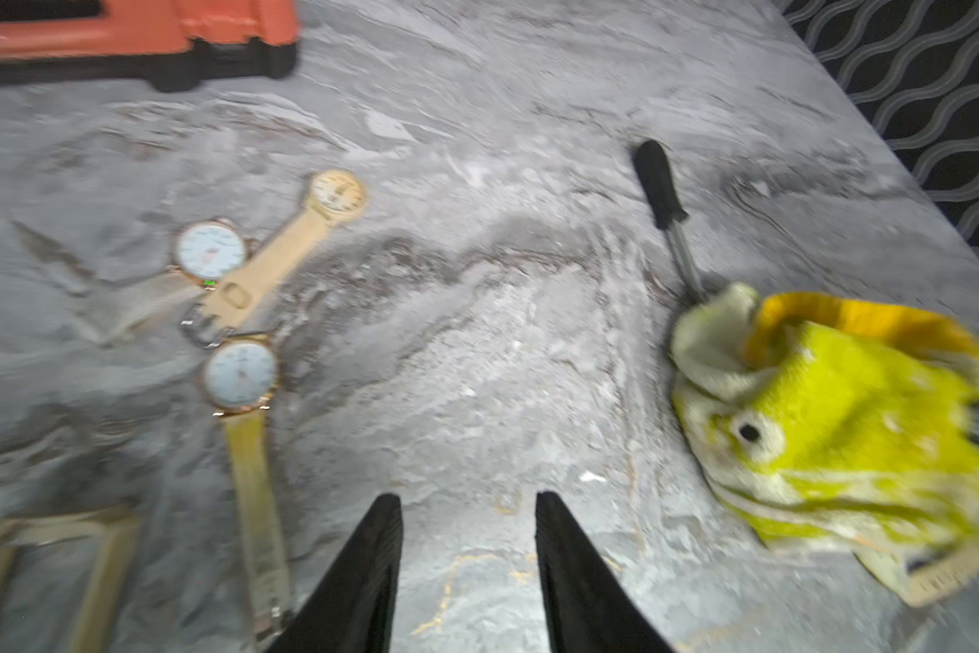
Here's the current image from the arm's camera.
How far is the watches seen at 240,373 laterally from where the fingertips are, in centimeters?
10.7 cm left.
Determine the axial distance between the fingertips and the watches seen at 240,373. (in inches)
The watches seen at 240,373 is 3.0 in ahead.
